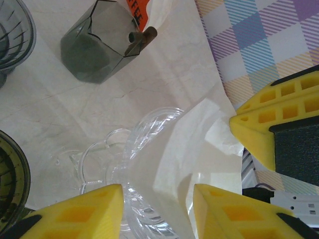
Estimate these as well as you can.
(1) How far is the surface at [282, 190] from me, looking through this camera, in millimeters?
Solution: About 681 millimeters
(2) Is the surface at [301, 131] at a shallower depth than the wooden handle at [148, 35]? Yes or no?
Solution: Yes
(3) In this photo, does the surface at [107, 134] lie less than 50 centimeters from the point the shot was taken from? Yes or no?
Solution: Yes
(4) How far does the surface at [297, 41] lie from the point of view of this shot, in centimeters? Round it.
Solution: About 57 centimeters
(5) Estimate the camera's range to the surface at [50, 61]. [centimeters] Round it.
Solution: About 28 centimeters
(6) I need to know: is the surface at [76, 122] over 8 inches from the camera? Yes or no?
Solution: Yes
